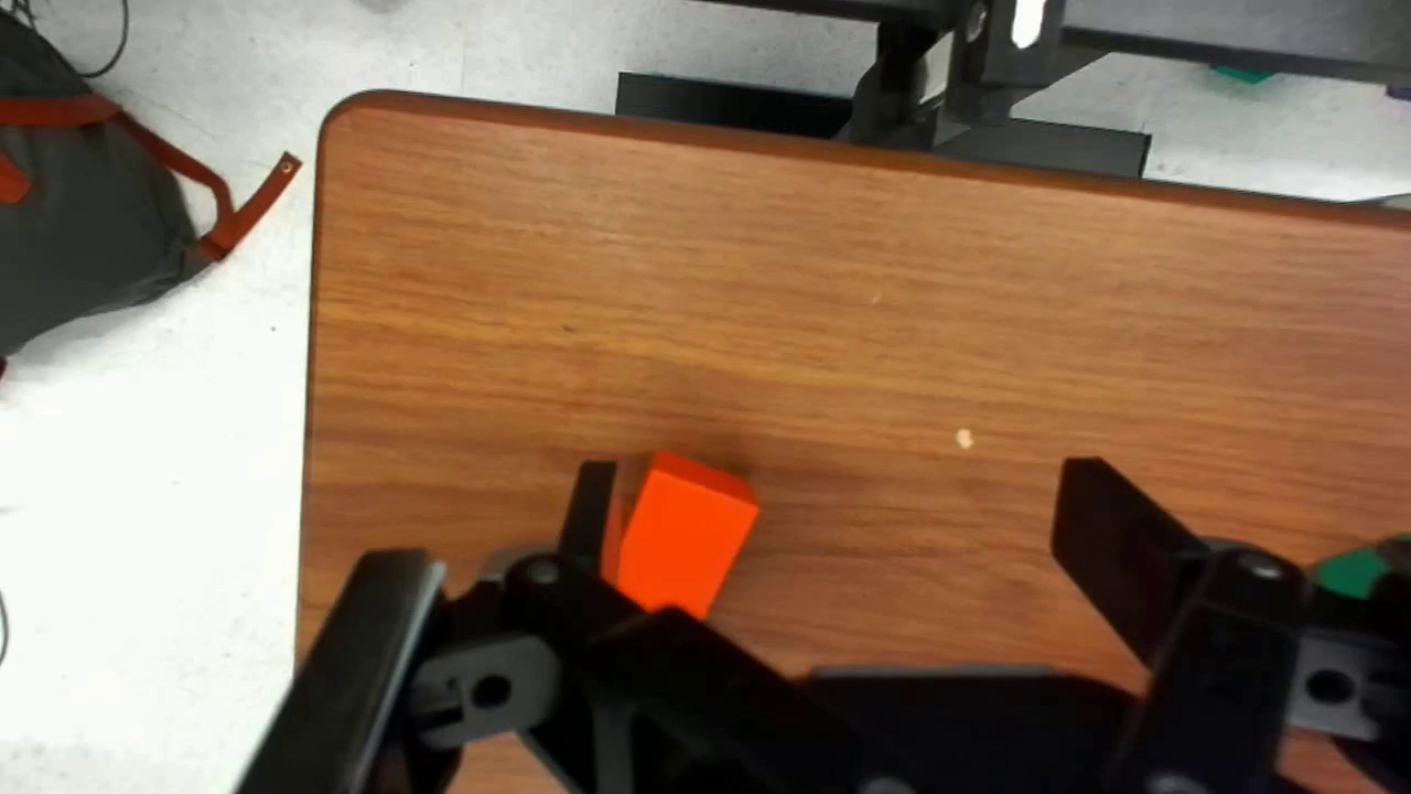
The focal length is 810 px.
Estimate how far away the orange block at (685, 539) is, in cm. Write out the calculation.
True size: about 3.0 cm
Edges: (632, 512), (732, 564)
Size in pixels = sqrt((732 - 632)^2 + (564 - 512)^2) = 113 px
Depth = focal length * true size / size in pixels = 810 * 3.0 / 113 = 21.5 cm
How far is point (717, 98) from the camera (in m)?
0.89
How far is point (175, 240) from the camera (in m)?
0.93
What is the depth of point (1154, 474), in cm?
23.9
